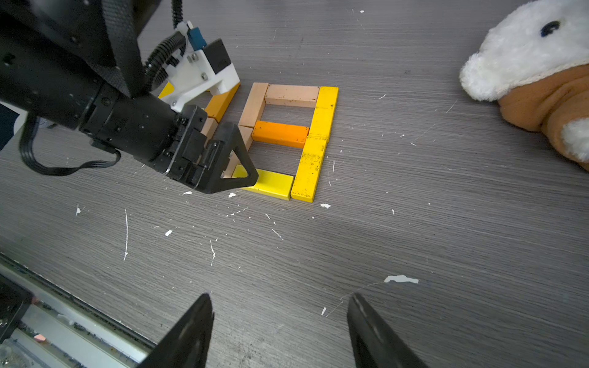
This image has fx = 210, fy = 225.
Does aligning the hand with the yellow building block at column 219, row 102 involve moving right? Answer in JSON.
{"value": false}
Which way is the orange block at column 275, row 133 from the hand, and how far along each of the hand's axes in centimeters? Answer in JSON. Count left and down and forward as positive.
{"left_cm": 1.8, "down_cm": -1.5, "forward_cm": 24.6}
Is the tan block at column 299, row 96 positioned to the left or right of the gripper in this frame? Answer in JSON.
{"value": "right"}
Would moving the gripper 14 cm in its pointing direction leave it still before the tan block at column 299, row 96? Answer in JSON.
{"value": true}
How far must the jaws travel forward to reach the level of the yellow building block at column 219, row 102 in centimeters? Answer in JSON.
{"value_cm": 31.3}
